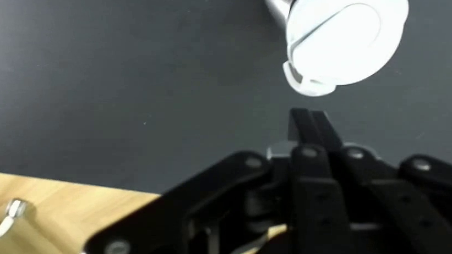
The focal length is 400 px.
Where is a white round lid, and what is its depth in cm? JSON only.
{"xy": [348, 14], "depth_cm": 29.3}
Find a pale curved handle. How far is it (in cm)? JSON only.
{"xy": [309, 88], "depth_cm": 34.8}
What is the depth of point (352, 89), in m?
0.591
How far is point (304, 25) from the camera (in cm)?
30.3
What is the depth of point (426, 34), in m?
0.558
